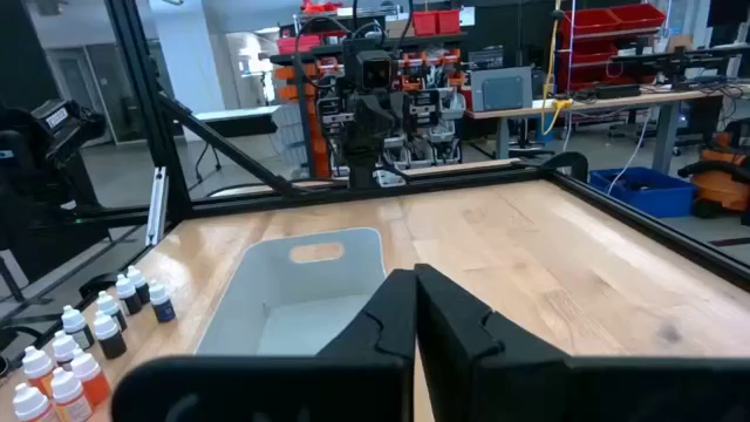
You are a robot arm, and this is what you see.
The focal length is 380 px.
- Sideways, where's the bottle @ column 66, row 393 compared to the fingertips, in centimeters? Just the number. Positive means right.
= -25.2
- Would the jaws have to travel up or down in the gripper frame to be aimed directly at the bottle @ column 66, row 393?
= down
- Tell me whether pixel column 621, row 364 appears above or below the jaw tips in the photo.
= below
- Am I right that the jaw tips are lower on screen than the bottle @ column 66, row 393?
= no
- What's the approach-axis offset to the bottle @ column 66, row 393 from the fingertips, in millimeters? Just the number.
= 129
